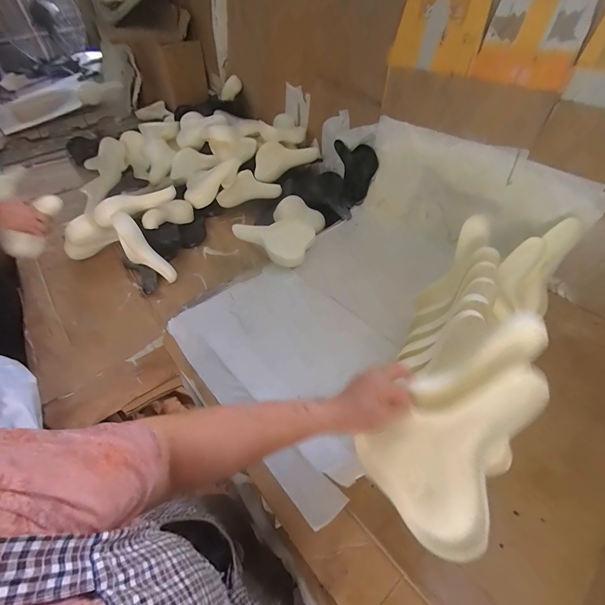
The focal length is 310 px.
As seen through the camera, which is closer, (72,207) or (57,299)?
(57,299)

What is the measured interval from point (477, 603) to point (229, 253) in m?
1.054

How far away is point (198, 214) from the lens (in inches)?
48.11

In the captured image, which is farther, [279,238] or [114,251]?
[114,251]

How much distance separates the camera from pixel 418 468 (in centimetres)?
43.1

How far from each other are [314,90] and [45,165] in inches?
55.57

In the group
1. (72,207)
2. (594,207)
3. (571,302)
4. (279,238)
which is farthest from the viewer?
(72,207)

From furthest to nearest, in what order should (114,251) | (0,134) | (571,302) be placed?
(0,134) → (114,251) → (571,302)

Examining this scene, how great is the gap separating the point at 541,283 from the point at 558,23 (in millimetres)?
493

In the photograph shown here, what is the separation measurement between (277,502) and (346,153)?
1.049 meters

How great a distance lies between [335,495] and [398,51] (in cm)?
105.9

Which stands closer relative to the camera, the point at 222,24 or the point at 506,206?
the point at 506,206

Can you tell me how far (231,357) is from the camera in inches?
29.36

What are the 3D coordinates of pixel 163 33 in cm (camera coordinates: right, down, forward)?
(-71.1, -137.9, 160.4)

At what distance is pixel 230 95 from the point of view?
1584 mm

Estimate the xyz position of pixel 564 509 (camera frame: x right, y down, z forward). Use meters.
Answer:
(0.427, 0.337, 0.510)

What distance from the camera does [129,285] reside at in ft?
3.363

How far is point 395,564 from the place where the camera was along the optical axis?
472mm

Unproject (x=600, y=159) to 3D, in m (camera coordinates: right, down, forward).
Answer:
(0.575, -0.276, 0.604)

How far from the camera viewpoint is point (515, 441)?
1.950 feet

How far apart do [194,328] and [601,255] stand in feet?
3.036

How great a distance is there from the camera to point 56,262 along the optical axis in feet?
3.514

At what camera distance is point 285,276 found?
89.2 cm
